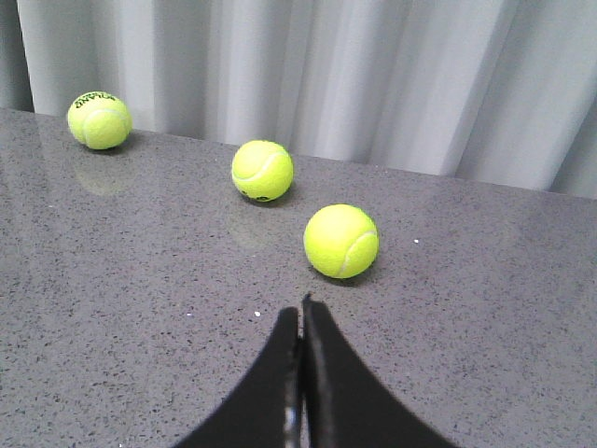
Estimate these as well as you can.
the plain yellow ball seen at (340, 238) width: 0.065 meters.
